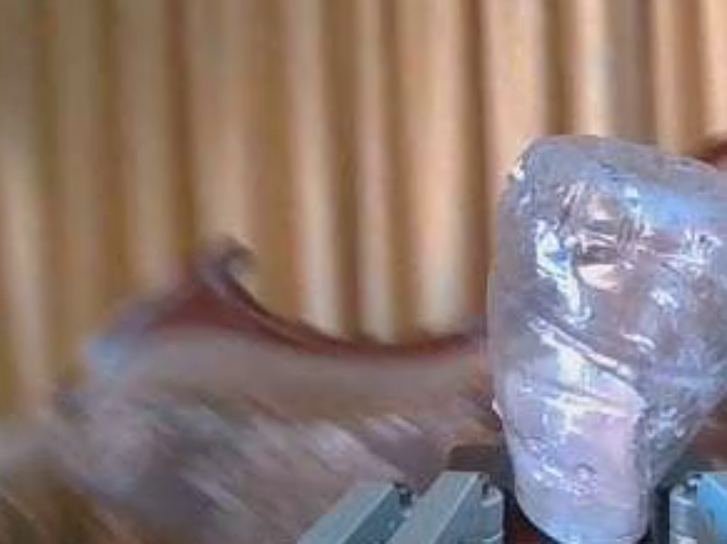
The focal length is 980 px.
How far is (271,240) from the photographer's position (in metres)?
2.373

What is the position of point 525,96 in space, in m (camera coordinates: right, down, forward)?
(0.365, -0.396, 2.160)

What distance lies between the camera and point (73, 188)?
8.129ft

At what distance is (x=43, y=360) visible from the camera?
2.568m

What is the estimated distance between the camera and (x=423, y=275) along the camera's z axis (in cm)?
230.6

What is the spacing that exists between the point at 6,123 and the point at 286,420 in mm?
1272

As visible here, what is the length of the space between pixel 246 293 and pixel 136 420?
0.345m

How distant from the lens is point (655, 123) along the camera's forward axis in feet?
7.012

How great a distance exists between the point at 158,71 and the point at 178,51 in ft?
0.223

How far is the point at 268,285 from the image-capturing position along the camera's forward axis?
7.745 feet

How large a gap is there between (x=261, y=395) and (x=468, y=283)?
72.4cm

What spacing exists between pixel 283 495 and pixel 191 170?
1074 mm

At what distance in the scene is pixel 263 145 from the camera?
234.6 centimetres

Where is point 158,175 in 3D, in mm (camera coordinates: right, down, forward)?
(-474, -231, 2422)

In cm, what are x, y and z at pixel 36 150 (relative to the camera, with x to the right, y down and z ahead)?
(-76.9, -29.3, 248.4)

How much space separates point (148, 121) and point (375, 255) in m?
0.626

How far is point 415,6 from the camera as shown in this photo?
7.277 ft

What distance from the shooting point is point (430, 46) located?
87.37 inches
